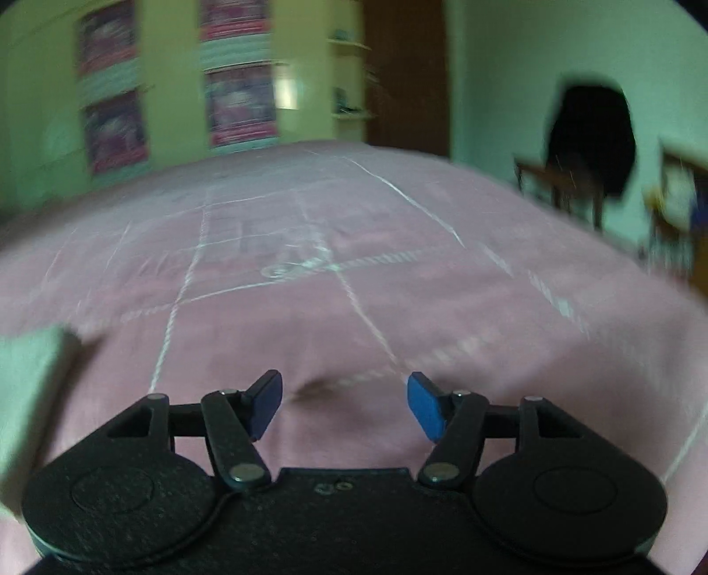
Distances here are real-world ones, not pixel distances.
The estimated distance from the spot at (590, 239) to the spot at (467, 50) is 2.72m.
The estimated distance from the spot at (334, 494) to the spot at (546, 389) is 0.16m.
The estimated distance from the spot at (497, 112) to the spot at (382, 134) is 0.93m.
